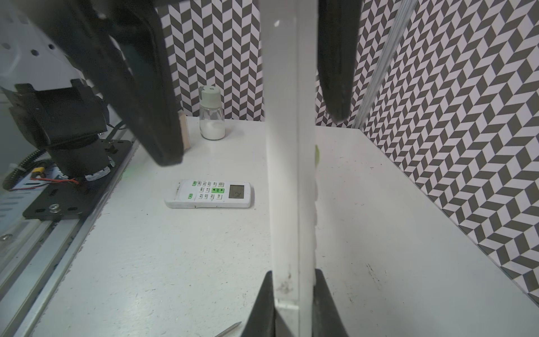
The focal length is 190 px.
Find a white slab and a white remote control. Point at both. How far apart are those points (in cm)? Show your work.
White slab: at (167, 271), depth ≈ 25.5 cm
White remote control: at (193, 193), depth ≈ 35.3 cm
Difference in the image plane ≈ 9.3 cm
Depth difference = 35.3 − 25.5 = 9.8 cm
Distance = √(difference in the image plane² + depth difference²) = √(9.3² + 9.8²) = 13.5 cm
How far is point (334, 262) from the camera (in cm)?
30.9
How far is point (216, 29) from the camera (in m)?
0.532
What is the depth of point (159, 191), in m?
0.358
